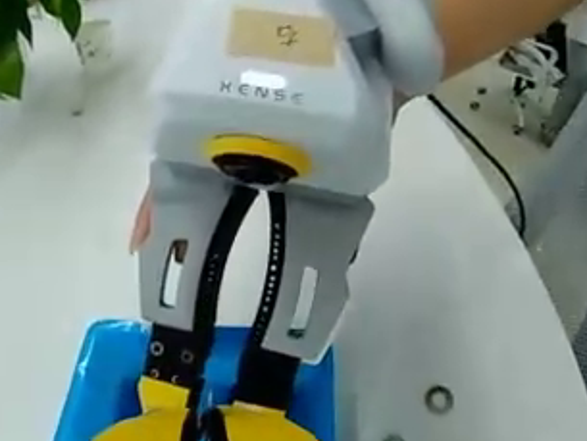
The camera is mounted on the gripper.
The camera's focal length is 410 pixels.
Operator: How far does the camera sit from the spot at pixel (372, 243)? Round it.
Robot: around 0.33 meters
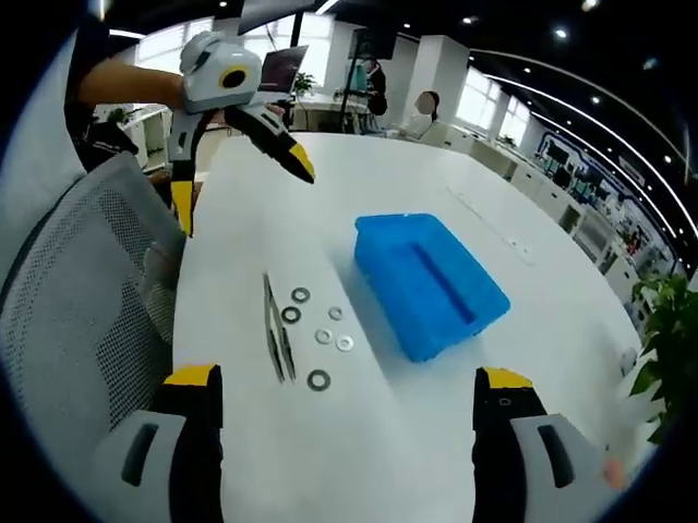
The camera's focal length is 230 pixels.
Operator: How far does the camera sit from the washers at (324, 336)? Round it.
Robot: around 0.21 meters
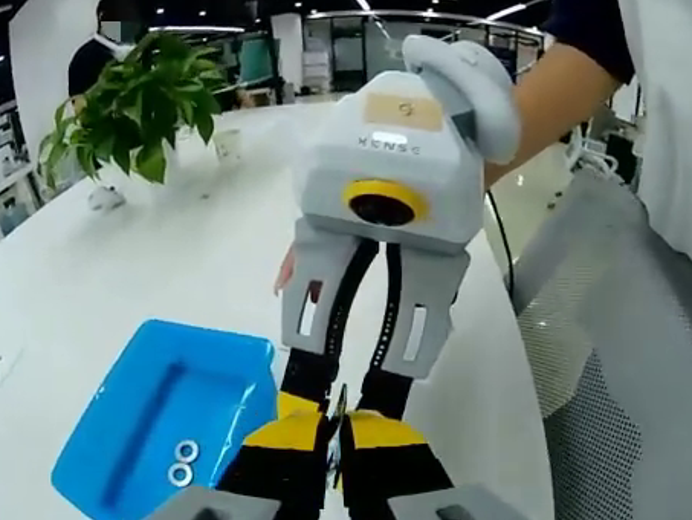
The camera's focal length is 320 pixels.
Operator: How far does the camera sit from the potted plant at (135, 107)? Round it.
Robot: around 0.37 meters
